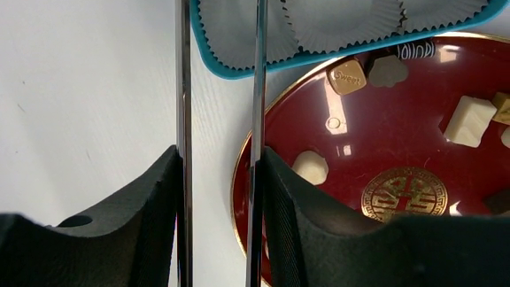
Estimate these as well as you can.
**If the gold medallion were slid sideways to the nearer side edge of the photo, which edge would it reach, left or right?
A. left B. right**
B

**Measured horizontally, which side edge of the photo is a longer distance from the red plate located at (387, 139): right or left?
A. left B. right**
A

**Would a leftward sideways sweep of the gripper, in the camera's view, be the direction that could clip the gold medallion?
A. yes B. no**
B

